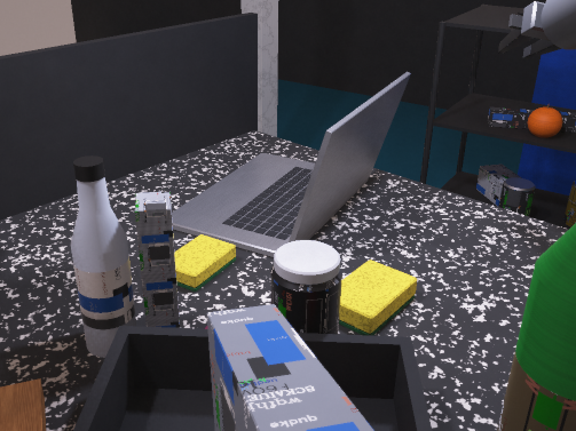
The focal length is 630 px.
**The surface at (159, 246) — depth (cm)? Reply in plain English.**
I'd estimate 66.6 cm.

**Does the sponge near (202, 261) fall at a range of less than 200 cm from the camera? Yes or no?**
yes

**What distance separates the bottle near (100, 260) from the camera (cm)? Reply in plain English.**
The bottle near (100, 260) sits about 65.9 cm away.

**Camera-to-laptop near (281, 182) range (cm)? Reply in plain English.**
That's 113.3 cm.

